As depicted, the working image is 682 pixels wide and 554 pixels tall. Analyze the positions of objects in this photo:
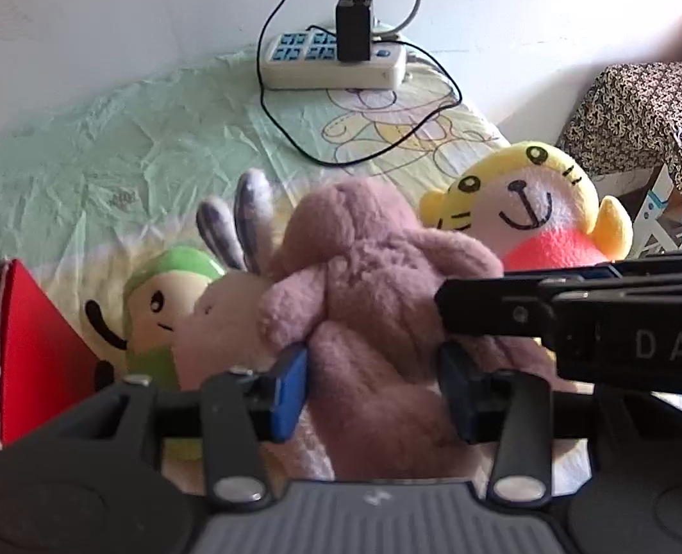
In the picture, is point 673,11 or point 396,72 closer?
point 396,72

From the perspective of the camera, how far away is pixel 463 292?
141 millimetres

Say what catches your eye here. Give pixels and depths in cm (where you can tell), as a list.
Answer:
- pink plush bear (374, 270): 15.7 cm
- green plush (168, 295): 27.2 cm
- white rabbit plush (226, 321)
- black bar (656, 321): 7.6 cm
- yellow tiger plush (527, 206): 28.6 cm
- white power strip (335, 61): 49.1 cm

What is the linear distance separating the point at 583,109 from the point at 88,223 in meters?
0.931

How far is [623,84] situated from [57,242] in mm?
933

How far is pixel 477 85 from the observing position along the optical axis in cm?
78.0

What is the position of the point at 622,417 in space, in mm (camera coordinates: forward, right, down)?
(76, 52, 28)

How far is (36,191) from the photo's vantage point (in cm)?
45.2

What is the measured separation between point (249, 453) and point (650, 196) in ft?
3.625

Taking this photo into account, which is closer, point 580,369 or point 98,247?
point 580,369

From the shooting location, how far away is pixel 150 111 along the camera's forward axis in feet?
1.705

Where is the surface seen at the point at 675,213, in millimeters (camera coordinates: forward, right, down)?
(845, 725, -125)

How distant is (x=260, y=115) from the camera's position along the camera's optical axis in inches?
19.47

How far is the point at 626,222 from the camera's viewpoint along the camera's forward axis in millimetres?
273

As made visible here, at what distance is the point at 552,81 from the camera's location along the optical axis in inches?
32.43

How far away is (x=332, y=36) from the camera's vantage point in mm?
529

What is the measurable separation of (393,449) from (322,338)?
0.042 metres
